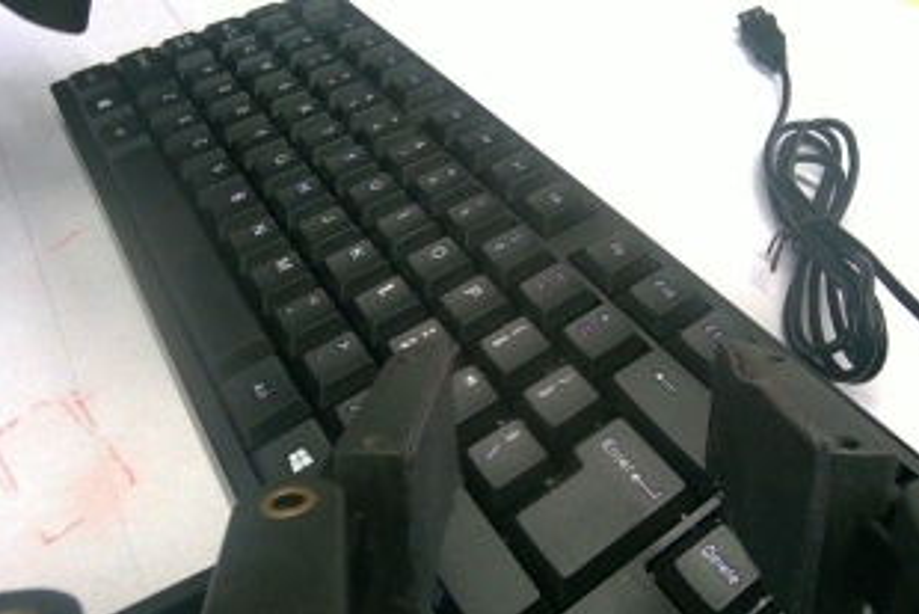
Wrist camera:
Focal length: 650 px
### What width must the gripper clear to close on the key near (591, 523)? (Unit: centimetres) Format: JSON
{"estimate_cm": 2.0}

### What is the true 3D distance from the key near (591, 523) to the keyboard near (345, 220)? (Unit: centimetres) Format: JSON
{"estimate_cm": 11.7}

### Depth estimate for the key near (591, 523), please. (Unit: centimetres) Format: JSON
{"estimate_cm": 13.2}

### So how long's the key near (591, 523)? (Unit: centimetres) Format: JSON
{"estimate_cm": 3.5}

